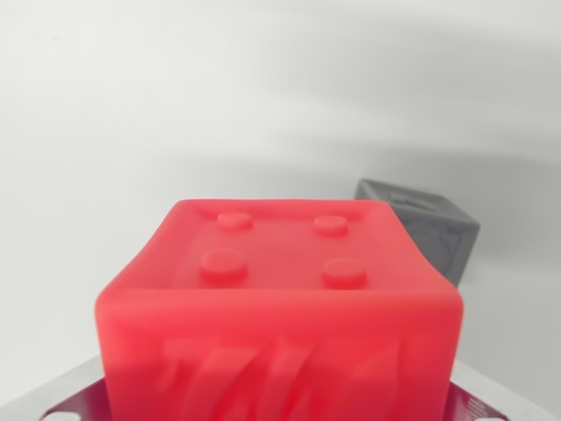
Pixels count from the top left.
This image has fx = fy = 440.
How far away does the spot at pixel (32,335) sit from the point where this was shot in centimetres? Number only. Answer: 30.8
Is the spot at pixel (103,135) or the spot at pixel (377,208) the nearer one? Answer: spot at pixel (377,208)
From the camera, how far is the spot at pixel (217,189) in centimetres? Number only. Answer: 27.8
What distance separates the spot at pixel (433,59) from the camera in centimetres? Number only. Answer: 25.5
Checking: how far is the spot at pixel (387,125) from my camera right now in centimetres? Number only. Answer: 26.6
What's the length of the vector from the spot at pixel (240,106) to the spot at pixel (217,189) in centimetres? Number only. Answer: 5.3
